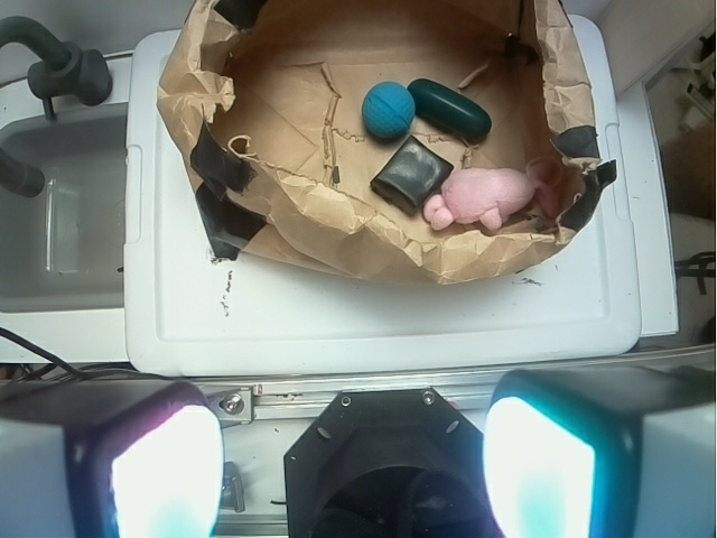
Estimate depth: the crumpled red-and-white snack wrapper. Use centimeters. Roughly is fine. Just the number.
no crumpled red-and-white snack wrapper in this image
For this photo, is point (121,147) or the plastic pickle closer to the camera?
plastic pickle
